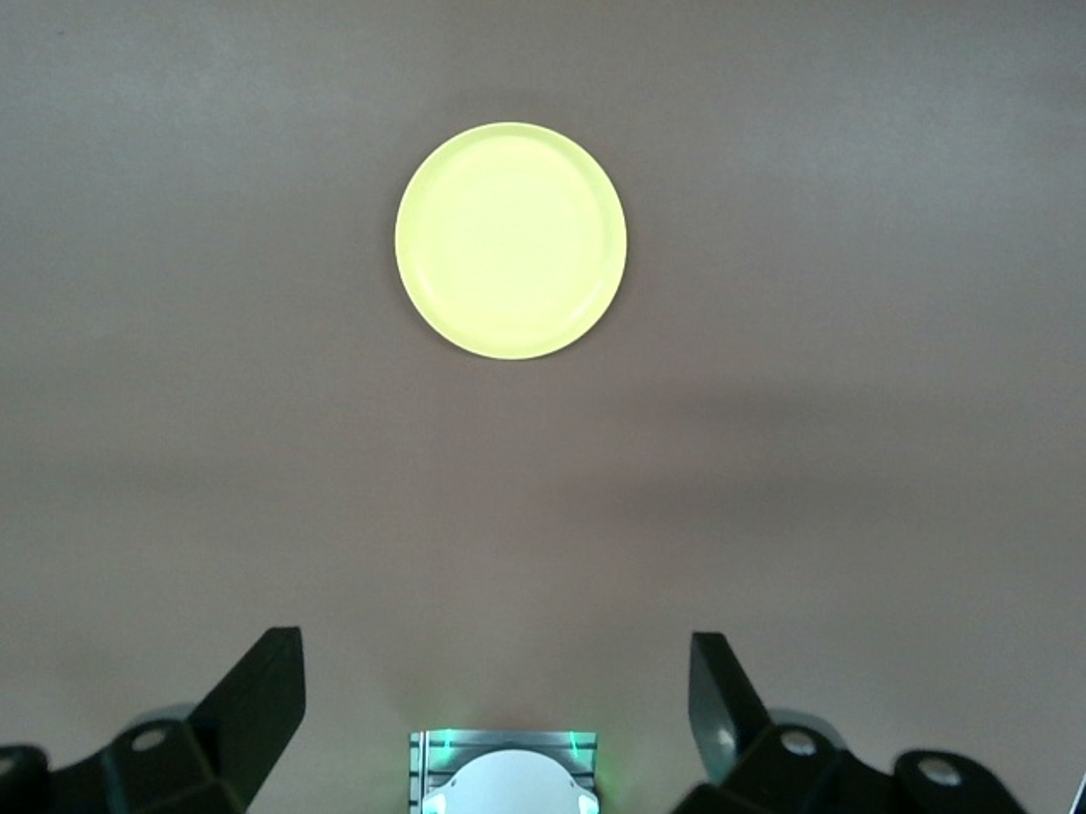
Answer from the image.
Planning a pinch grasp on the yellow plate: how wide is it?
18.3 centimetres.
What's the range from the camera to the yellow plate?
53.1 centimetres.
